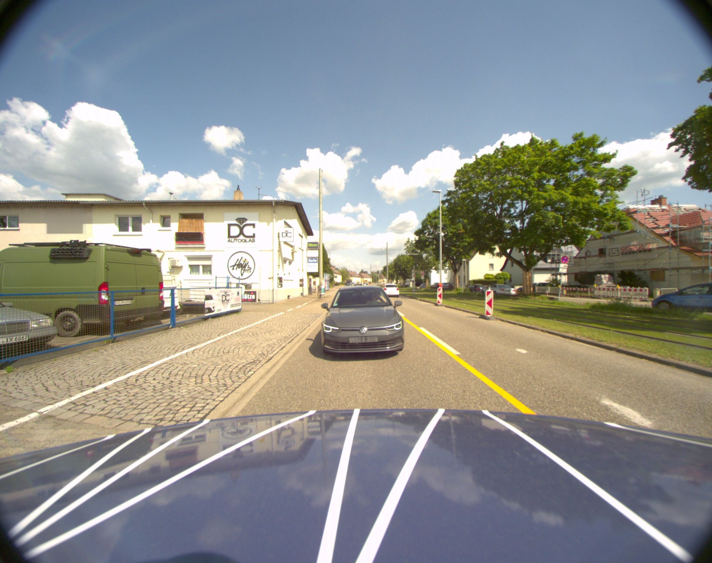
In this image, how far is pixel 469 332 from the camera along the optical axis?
314 inches

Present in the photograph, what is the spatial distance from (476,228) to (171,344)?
24085 mm

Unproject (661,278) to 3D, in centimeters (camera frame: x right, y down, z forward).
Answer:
(2948, -58, 2424)

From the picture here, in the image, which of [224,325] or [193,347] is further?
[224,325]

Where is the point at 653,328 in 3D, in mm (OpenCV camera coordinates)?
(10458, 1569, 8826)

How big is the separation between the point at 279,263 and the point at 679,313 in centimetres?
2110

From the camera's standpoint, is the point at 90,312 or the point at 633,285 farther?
the point at 633,285

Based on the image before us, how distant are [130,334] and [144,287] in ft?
4.99

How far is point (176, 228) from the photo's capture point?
17870 mm

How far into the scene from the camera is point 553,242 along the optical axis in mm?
22327

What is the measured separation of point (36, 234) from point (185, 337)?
70.2ft

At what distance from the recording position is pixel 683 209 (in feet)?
90.2

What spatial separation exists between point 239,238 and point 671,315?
23.7 meters

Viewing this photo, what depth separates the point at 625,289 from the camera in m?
21.5

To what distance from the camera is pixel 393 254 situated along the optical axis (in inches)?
2076

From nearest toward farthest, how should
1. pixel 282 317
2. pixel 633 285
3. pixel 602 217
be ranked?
pixel 282 317 → pixel 602 217 → pixel 633 285

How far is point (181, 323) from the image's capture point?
9.77 metres

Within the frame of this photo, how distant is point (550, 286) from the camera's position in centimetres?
3243

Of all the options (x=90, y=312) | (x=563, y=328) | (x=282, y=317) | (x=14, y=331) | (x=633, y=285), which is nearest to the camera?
(x=14, y=331)

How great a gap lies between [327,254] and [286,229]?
5604cm

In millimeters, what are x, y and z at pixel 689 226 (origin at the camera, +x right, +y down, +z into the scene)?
(30868, -5344, 23226)

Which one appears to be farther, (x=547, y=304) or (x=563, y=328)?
(x=547, y=304)

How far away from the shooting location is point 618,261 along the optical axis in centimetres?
2710
